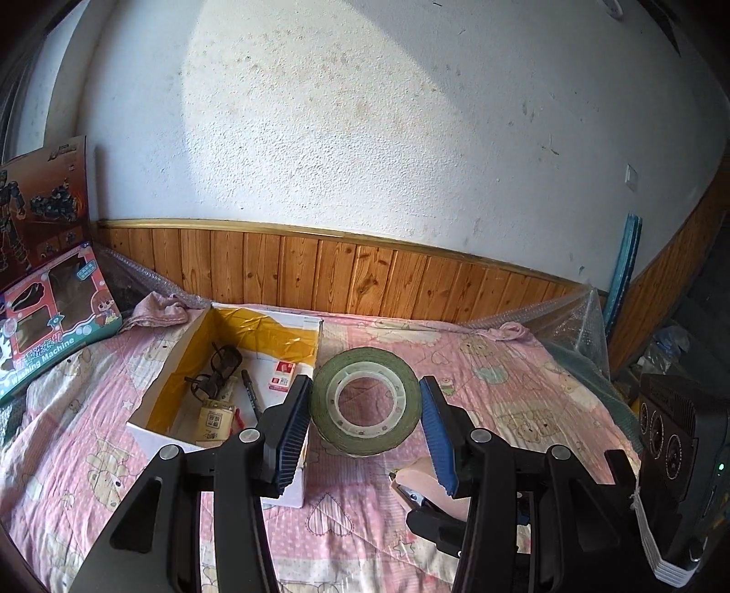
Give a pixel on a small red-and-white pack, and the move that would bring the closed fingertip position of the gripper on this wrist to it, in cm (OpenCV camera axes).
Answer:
(282, 377), offset (-15.4, 9.2, 36.9)

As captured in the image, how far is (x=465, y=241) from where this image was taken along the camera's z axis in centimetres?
69.4

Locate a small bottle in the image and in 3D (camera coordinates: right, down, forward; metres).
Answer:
[213,418], at (-0.228, 0.164, 0.356)

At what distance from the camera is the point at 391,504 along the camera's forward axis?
1.072 ft

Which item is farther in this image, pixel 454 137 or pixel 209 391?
pixel 454 137

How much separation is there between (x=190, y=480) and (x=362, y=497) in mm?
348

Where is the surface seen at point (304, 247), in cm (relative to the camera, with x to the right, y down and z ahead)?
(-14.3, -14.8, 64.6)

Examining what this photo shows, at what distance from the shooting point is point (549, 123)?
53.4cm

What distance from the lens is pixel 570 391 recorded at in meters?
0.599

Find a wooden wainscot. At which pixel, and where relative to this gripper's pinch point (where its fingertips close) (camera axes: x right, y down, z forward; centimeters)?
(365, 278), offset (0.3, -11.2, 57.5)

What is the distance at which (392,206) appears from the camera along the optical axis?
2.069 ft

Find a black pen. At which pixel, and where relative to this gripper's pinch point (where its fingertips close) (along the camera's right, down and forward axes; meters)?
(251, 397), offset (-0.197, 0.118, 0.313)

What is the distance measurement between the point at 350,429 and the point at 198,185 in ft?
2.214

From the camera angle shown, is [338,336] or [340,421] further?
[338,336]

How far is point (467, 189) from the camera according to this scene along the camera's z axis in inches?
24.57

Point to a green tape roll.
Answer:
(365,399)

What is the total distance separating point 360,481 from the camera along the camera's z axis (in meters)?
0.355

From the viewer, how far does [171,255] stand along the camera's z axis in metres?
0.599

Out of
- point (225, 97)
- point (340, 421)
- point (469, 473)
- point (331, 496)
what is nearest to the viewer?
point (469, 473)

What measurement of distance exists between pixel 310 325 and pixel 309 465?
0.250 meters

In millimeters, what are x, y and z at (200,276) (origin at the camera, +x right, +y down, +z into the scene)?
(-427, -87, 641)

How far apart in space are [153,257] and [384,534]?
80.1cm

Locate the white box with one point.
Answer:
(296,486)
